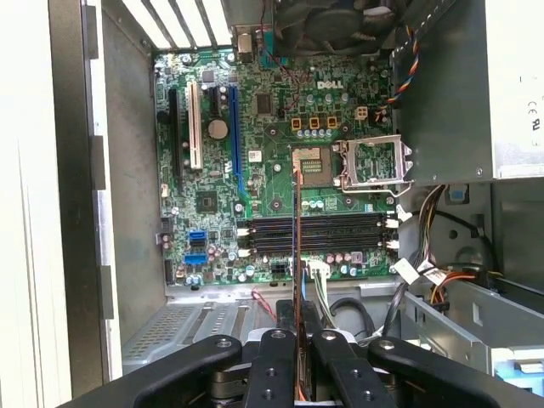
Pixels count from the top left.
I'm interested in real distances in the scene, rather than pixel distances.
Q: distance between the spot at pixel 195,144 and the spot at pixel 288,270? 16.0 centimeters
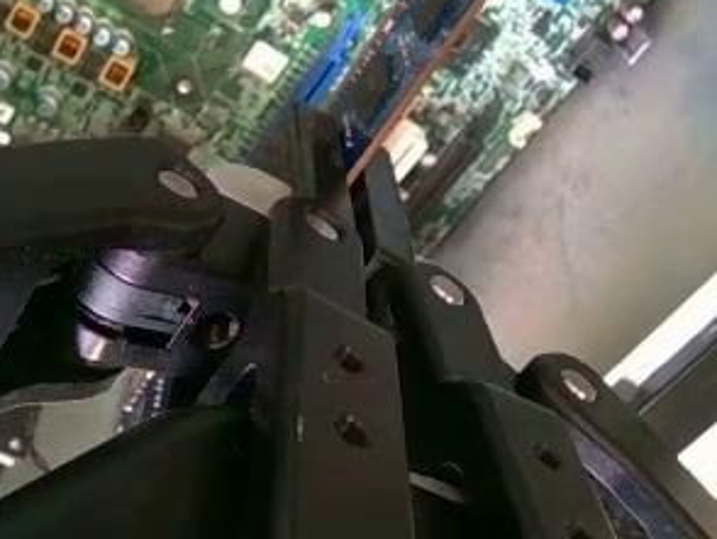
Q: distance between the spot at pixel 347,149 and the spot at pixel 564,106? 23.0 centimeters
